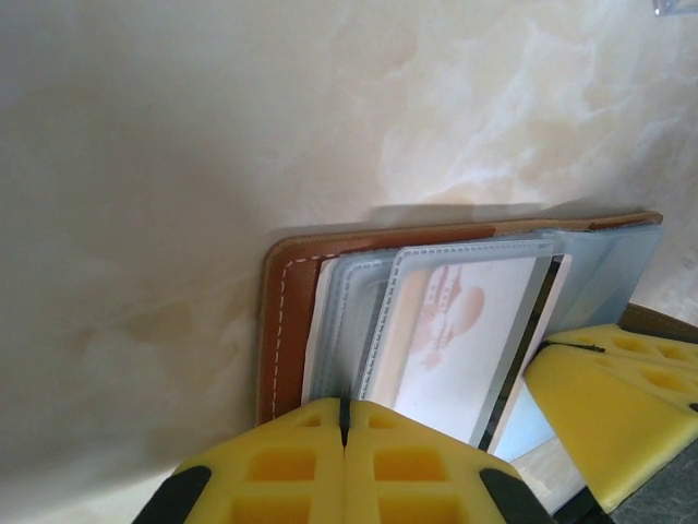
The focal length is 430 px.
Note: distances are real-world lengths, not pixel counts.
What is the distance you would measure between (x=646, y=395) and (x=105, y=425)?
119 mm

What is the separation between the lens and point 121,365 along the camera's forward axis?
68 millimetres

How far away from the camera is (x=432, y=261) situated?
0.287ft

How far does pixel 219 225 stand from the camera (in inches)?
2.61

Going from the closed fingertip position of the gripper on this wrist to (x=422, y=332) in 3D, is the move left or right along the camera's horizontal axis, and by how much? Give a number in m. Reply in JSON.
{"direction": "right", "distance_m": 0.017}

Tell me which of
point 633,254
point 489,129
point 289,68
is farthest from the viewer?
point 633,254

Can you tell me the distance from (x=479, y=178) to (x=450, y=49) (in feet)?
0.099

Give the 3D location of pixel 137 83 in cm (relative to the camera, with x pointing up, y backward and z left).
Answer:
(2.2, -5.1, 2.5)

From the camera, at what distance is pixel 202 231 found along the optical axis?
65 millimetres

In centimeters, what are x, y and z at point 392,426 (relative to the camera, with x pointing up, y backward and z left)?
(-2.9, -7.7, -0.9)

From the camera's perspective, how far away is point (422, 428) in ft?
0.249

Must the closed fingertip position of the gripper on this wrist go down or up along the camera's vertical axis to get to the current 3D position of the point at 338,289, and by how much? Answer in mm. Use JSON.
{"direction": "up", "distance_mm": 30}

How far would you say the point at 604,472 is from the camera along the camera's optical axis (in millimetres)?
108

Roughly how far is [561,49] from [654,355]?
92mm

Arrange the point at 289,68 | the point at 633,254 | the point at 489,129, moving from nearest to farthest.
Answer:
the point at 289,68 → the point at 489,129 → the point at 633,254

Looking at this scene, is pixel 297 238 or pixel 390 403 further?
pixel 390 403

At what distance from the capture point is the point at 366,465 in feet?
0.209

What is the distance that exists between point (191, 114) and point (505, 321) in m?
0.092

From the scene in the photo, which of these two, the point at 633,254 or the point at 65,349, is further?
the point at 633,254

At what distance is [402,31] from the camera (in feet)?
0.222

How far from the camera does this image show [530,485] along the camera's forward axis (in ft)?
0.851

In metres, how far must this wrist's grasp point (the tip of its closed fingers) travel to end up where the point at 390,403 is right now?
0.015

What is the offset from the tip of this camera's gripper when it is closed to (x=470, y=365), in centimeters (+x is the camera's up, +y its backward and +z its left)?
(0.7, -2.2, -3.4)

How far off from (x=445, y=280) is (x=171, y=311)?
5.5 centimetres

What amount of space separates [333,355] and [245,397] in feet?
0.066

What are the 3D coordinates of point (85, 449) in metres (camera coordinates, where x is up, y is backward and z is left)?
(-0.031, -0.072, 0.043)
